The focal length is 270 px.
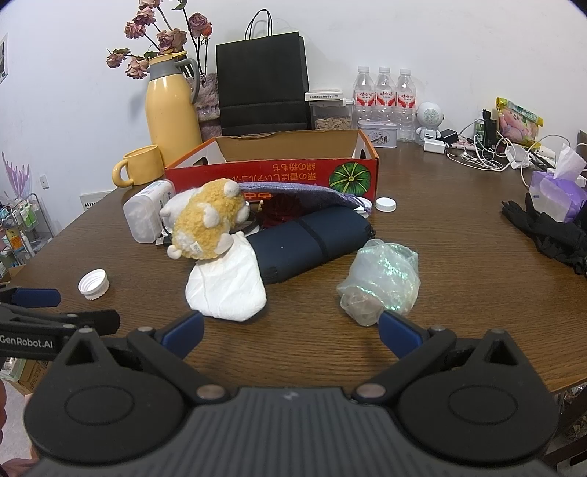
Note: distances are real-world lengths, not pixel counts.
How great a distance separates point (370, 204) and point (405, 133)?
1.704 ft

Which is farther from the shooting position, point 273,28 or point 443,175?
point 273,28

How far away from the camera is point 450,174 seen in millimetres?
497

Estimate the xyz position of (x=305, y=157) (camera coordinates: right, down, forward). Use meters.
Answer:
(0.026, -0.192, 0.581)

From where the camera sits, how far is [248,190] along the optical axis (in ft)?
0.936

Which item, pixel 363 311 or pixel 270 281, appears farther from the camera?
pixel 270 281

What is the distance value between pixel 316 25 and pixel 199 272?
781 millimetres

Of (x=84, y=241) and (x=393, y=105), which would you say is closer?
(x=84, y=241)

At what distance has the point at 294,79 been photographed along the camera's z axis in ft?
2.071

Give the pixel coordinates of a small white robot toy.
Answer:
(431, 121)

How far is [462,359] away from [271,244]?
0.216m

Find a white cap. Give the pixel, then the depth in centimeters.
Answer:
(94, 283), 25.6 centimeters

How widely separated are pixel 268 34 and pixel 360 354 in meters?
0.853

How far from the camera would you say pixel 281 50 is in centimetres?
59.2

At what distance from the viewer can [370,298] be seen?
0.181 meters

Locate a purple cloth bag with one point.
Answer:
(294, 193)

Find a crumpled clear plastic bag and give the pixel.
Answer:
(382, 279)

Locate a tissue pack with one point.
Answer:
[558,187]

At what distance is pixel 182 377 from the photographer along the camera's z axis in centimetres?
6.0

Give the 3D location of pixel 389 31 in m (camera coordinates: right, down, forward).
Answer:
(0.282, -0.628, 0.587)

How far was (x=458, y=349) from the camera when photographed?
7.5cm

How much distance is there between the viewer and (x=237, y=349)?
204mm

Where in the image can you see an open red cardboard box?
[272, 175]
